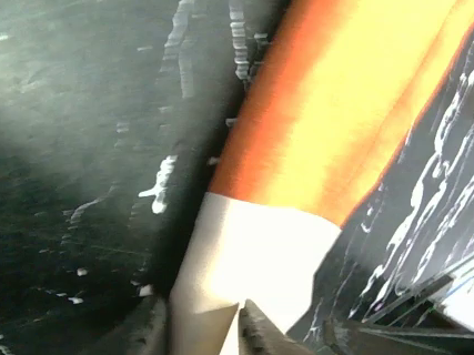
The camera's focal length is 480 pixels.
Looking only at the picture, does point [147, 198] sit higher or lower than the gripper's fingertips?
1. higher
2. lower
1
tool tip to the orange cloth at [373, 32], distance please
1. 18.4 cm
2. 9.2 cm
2
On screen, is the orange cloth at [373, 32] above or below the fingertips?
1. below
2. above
2
